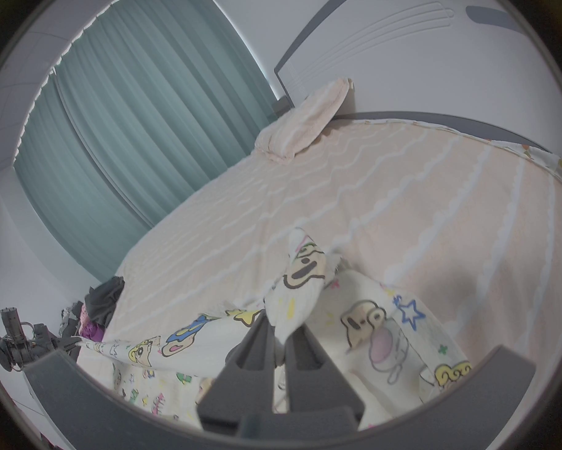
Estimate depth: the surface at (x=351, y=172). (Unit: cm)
about 29.3 cm
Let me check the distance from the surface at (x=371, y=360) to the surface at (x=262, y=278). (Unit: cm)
about 16.3 cm
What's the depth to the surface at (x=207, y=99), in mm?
about 1051 mm
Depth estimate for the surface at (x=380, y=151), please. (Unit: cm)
about 29.6 cm
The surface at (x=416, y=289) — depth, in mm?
about 113 mm
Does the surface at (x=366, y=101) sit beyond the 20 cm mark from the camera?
yes
